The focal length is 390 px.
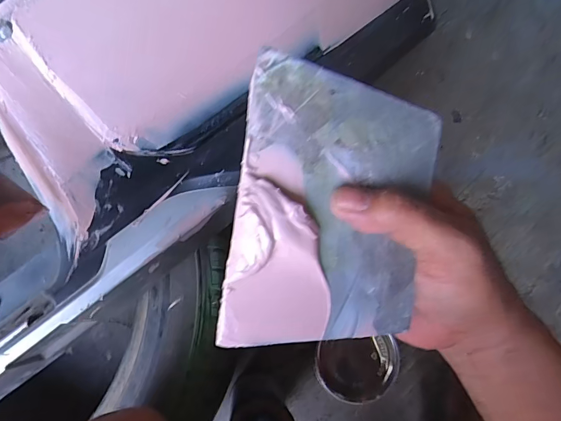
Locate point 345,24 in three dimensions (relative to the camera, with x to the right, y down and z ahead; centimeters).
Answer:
(6.3, -17.8, 37.4)

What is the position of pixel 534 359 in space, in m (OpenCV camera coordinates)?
(0.135, 0.079, 0.208)

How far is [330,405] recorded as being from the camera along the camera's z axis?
683 millimetres

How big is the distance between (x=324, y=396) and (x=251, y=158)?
615 mm

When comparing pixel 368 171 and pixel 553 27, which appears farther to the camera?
pixel 553 27

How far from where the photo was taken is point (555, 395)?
0.207 meters

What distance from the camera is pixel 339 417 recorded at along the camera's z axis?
0.679 meters

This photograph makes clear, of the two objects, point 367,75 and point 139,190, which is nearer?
point 139,190

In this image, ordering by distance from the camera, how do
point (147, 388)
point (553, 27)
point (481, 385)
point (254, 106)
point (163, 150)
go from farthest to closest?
point (553, 27) → point (147, 388) → point (163, 150) → point (481, 385) → point (254, 106)

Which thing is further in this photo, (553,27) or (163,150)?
(553,27)

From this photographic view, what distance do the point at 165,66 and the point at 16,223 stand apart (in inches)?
6.46

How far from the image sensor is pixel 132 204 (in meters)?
0.339

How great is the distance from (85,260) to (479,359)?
30.5cm

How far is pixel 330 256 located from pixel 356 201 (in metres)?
0.032

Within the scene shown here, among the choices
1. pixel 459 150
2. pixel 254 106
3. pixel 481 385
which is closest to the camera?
pixel 254 106

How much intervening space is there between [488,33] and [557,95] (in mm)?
227

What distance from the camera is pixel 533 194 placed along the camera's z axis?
2.869 feet

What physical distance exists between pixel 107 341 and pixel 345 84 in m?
0.666

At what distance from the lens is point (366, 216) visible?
18.5cm

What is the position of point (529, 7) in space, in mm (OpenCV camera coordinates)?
(671, -548, 1055)

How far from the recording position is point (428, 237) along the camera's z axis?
18.0 centimetres

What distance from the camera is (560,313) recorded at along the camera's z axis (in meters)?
0.841

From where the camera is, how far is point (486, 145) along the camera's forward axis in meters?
0.895
